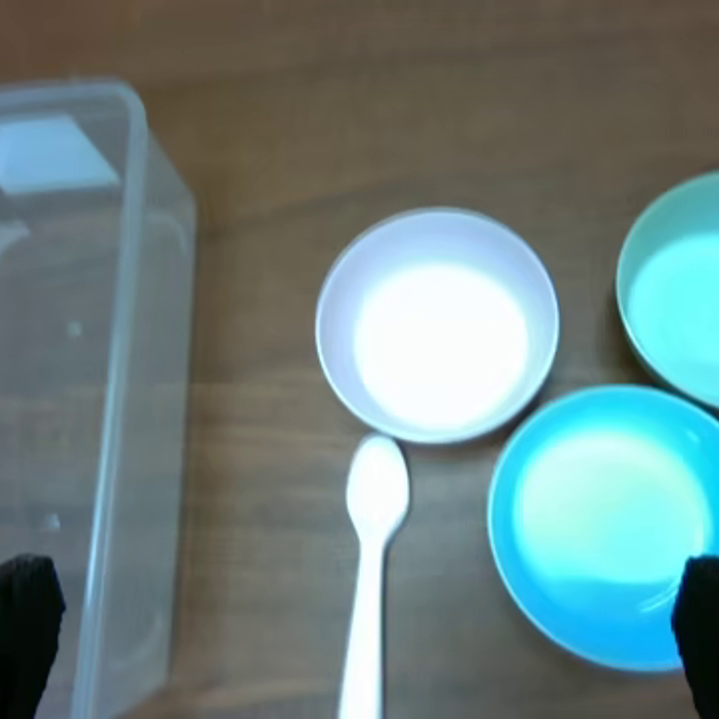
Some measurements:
1. How far ahead along the tool axis is the blue bowl at (628, 492) from the TCP (inches)? Roughly is fine.
8 in
2. Figure out whether the blue bowl at (628, 492) lies left or right of the hand.
right
